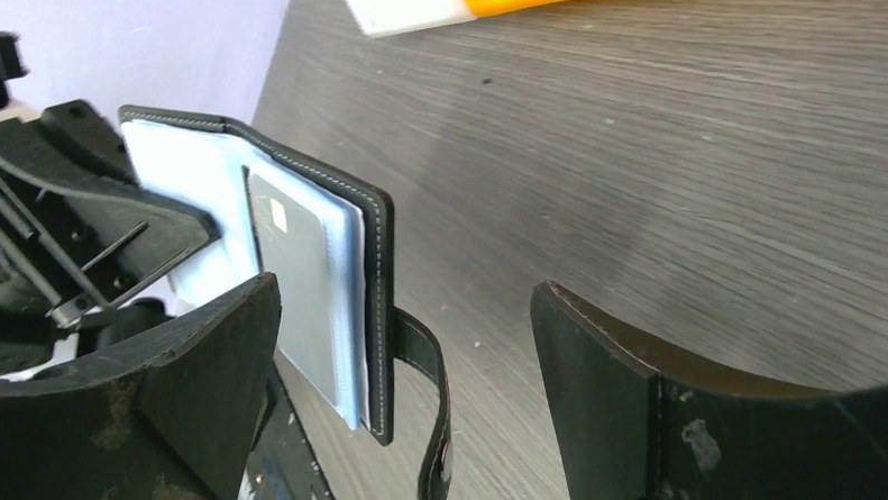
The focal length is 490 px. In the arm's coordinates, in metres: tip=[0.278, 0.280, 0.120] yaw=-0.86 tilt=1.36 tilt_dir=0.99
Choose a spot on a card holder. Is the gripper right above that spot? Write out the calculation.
Card holder: pixel (400, 339)
Where the gripper would land: (404, 286)
Offset right in the picture ≈ -0.014 m
Offset up in the picture ≈ -0.015 m
Picture right, in the arm's axes = (cos(yaw), sin(yaw)) = (cos(-0.86), sin(-0.86)) = (0.652, -0.758)
Picture up, in the arm's axes = (-sin(yaw), cos(yaw)) = (0.758, 0.652)
Move = offset right × picture right + offset up × picture up = -0.014 × (0.652, -0.758) + (-0.015) × (0.758, 0.652) = (-0.020, 0.001) m
Target = tip + move = (0.278, 0.280) + (-0.020, 0.001) = (0.258, 0.281) m
Length of the move = √((-0.020)² + 0.001²) = 0.02002 m
Lined up (within 0.02 m)? 0.02002 ≥ 0.02, so no
